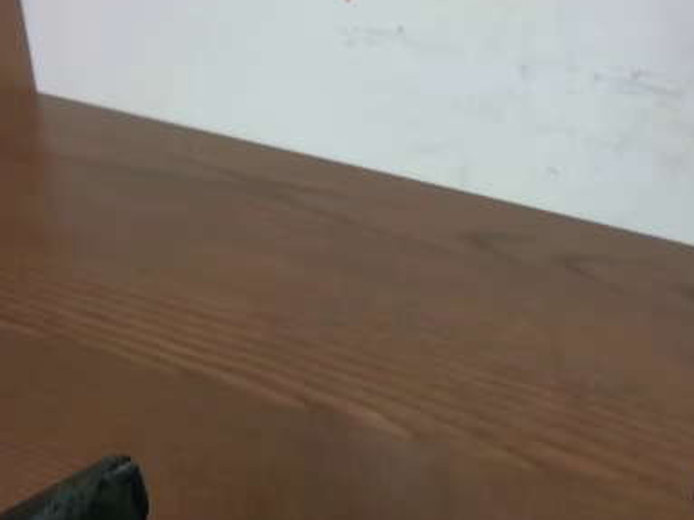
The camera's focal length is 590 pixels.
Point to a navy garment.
not in frame
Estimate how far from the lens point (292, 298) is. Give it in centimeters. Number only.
42.3
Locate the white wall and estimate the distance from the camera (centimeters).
(568, 75), 53.2 cm
